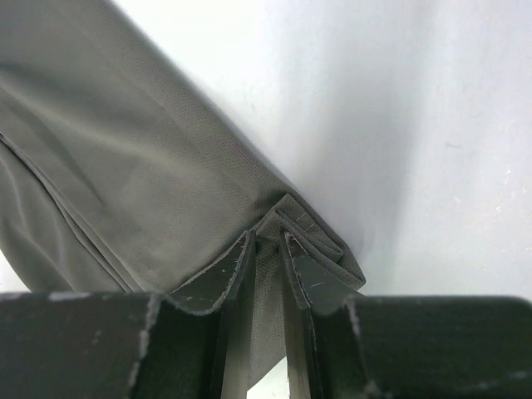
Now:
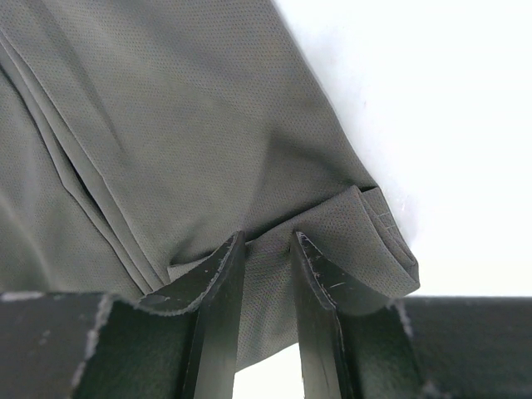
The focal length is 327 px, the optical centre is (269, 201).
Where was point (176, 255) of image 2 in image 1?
[159, 282]
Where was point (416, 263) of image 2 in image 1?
[346, 248]
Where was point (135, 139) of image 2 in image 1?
[109, 193]
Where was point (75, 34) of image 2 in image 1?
[55, 128]
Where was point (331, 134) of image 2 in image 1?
[234, 147]
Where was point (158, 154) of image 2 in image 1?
[125, 200]
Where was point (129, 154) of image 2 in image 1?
[108, 206]
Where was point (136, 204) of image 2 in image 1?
[122, 244]
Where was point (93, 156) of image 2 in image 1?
[87, 214]
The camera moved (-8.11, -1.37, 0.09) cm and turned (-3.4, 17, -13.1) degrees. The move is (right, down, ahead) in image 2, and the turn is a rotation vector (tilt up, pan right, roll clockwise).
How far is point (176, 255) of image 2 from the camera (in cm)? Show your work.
Same point in image 1: (159, 282)
Lens distortion: small
With the camera's turn undone = (159, 282) rotated by (3.4, -17, 13.1) degrees = (21, 230)
Disparity in x = 21 - 176 = -155 px
Pixels from centre = 21 - 269 = -248 px
Depth = (focal length * move right - pixels from centre * move ahead) / disparity = (327 * (-8.11) - (-248) * 0.09) / (-155) = (-2651.97 - (-22.32)) / (-155) = -2629.65 / (-155) = 17.0 cm
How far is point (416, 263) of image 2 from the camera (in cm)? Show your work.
Same point in image 1: (346, 248)
Lens distortion: small
With the camera's turn undone = (346, 248) rotated by (3.4, -17, 13.1) degrees = (238, 232)
Disparity in x = 238 - 416 = -178 px
Pixels from centre = 238 - 269 = -31 px
Depth = (focal length * move right - pixels from centre * move ahead) / disparity = (327 * (-8.11) - (-31) * 0.09) / (-178) = (-2651.97 - (-2.79)) / (-178) = -2649.18 / (-178) = 14.9 cm
